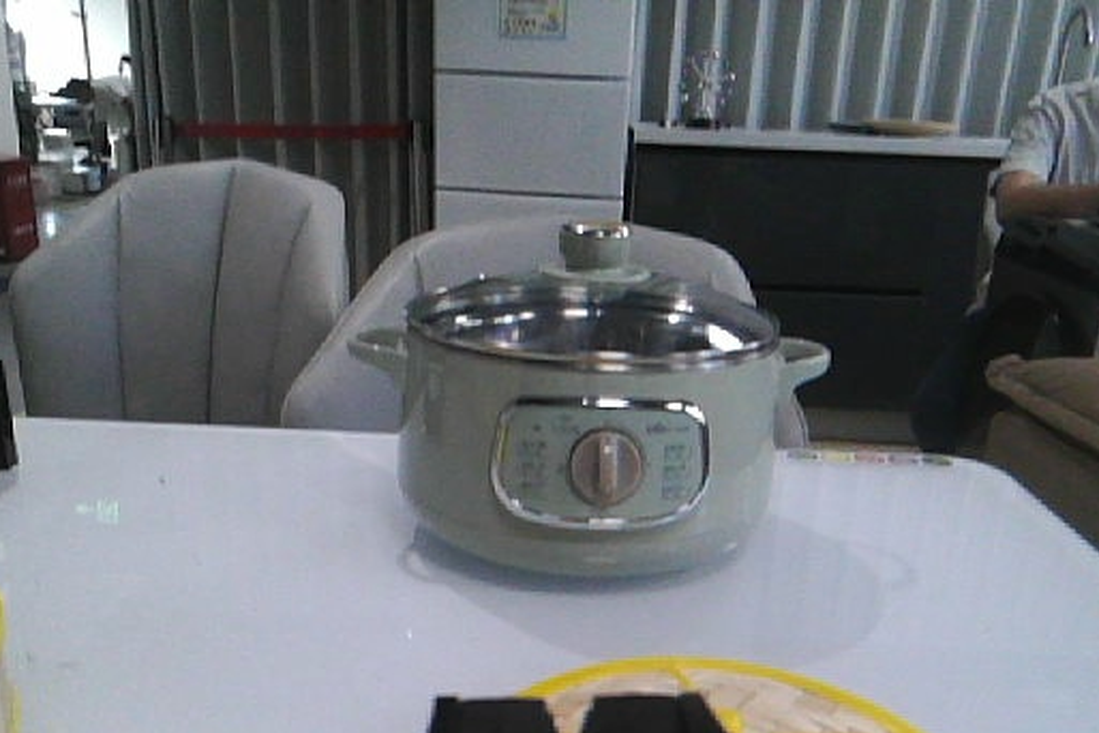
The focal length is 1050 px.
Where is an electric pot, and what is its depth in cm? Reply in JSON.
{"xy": [588, 429], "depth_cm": 57.2}
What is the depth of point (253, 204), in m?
1.494
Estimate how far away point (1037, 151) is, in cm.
222.1
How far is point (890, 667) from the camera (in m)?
0.561
